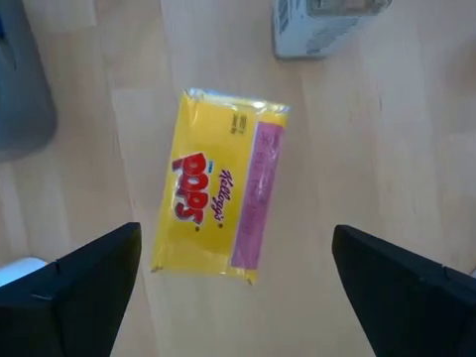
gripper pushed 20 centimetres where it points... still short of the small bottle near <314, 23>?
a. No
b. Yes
a
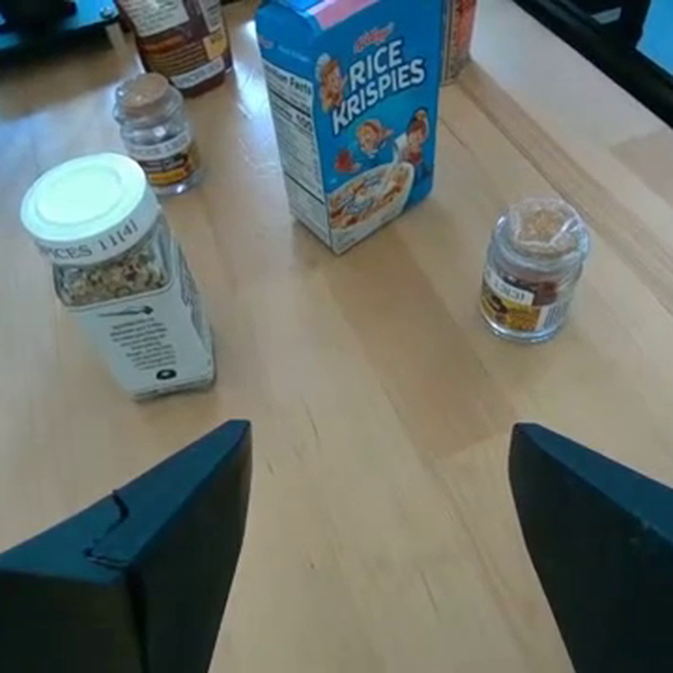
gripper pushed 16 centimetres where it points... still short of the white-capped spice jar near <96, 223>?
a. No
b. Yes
a
